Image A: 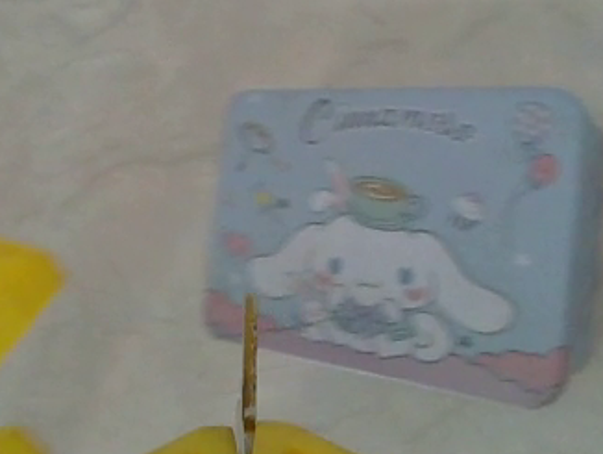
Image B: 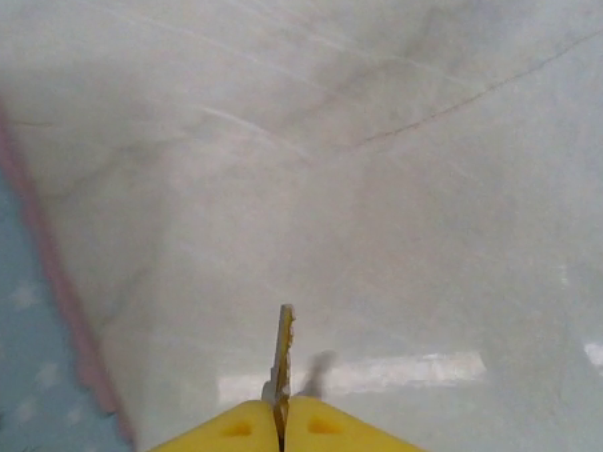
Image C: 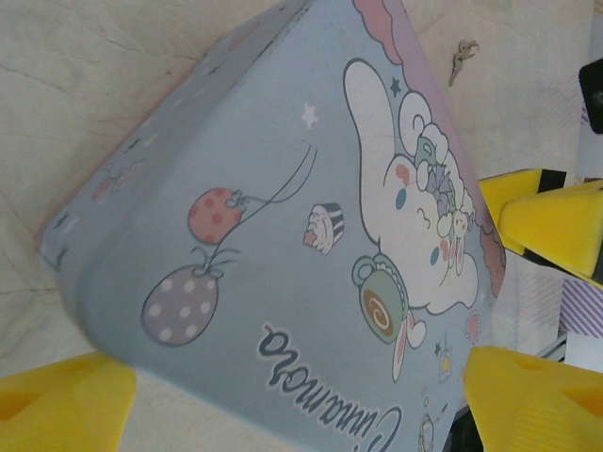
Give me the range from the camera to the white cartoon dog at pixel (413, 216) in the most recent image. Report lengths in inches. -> Around 5.3 in
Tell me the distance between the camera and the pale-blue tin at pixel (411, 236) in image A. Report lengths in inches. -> Around 12.8 in
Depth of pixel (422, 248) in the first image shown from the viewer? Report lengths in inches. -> Around 12.7 in
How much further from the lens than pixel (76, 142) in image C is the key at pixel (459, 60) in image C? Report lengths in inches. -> Around 6.7 in
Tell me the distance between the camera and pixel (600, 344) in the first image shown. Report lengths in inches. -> Around 14.1 in
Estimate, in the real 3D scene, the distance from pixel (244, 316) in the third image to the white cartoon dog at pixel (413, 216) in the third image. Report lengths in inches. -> Around 3.0 in
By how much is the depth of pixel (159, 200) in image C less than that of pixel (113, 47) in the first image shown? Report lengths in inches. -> 17.4 in
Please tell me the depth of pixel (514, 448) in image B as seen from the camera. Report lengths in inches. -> Around 5.1 in
